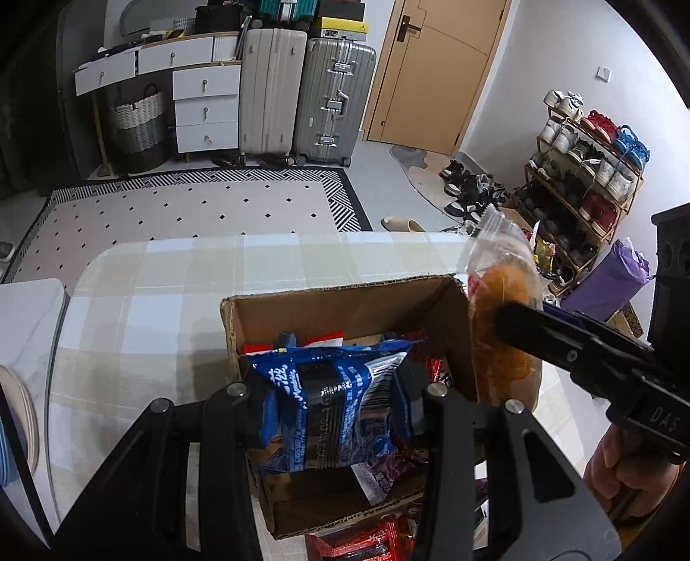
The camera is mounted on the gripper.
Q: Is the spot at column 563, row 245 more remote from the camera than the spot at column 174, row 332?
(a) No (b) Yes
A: b
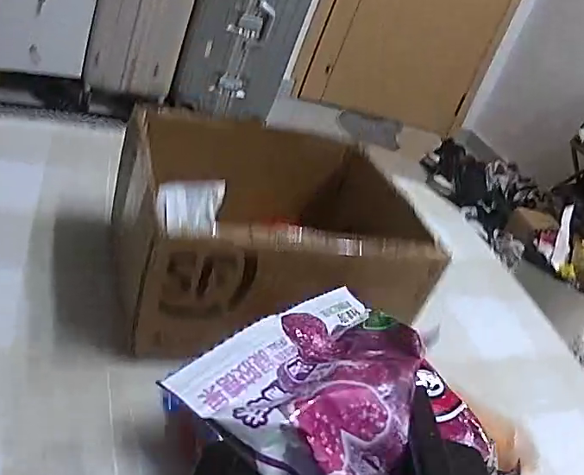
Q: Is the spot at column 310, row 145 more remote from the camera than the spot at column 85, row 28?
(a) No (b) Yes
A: a
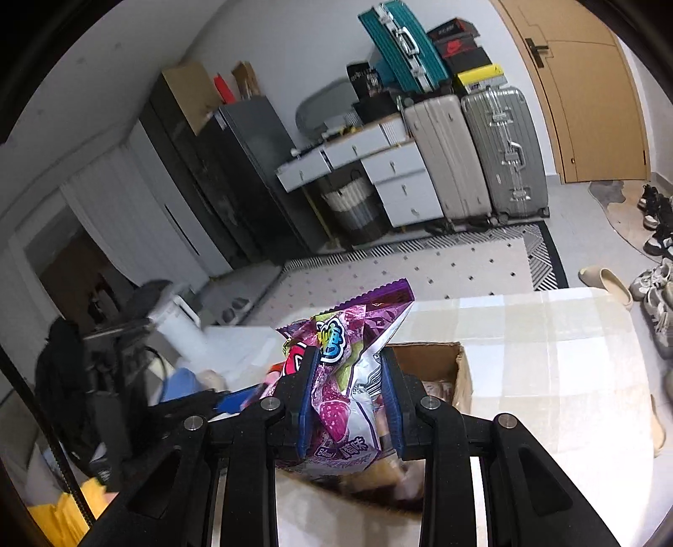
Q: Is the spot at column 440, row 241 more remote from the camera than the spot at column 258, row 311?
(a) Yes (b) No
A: b
